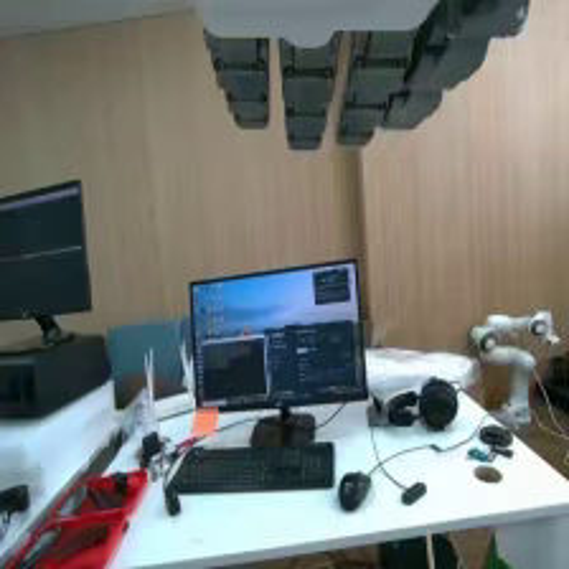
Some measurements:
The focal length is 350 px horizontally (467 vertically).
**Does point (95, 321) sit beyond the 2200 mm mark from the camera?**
Yes

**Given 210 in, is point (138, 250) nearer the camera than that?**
Yes

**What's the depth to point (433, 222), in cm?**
249 cm

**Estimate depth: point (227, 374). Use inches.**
43 in

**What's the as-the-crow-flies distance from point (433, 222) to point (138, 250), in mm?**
2229 mm

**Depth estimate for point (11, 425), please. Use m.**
1.03 m

